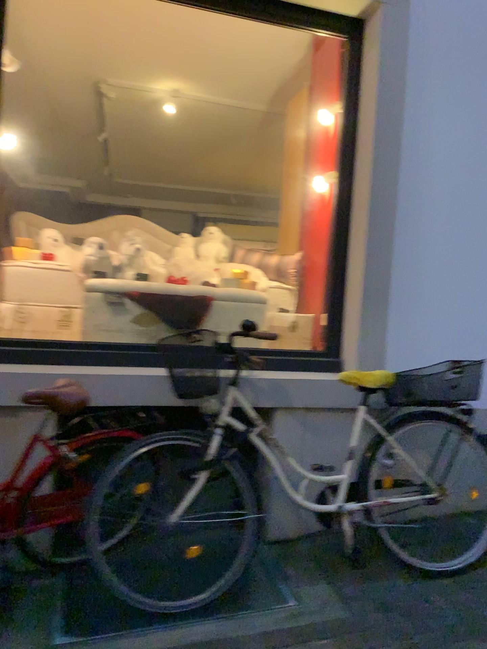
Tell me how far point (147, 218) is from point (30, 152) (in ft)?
2.01

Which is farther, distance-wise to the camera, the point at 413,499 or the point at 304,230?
the point at 304,230

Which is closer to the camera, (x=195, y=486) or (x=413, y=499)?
(x=413, y=499)

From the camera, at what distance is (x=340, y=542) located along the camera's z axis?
2.66 metres

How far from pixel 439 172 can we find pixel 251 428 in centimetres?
172

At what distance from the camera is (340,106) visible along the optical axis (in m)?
2.91

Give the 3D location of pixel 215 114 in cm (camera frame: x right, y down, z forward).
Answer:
(-14, -106, 279)

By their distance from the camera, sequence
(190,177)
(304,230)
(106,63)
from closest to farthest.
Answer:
(190,177) → (304,230) → (106,63)

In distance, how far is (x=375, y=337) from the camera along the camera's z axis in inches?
112

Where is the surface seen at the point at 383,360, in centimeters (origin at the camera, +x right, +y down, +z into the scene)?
(75, 23, 286)

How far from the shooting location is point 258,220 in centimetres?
288

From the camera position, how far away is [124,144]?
2.67 meters

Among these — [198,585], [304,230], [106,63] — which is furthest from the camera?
[106,63]

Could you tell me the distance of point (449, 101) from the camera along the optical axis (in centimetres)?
292

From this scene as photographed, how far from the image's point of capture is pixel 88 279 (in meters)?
2.67

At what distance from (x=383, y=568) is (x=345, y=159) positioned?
6.69 feet

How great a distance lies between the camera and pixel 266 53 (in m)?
4.17

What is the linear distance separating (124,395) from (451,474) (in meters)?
1.57

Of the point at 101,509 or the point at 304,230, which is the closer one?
the point at 101,509

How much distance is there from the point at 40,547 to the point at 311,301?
182 centimetres

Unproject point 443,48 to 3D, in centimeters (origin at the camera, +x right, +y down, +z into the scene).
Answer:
(108, -145, 290)

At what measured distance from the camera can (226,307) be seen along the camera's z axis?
292 cm

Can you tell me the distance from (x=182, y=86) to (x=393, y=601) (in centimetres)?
258
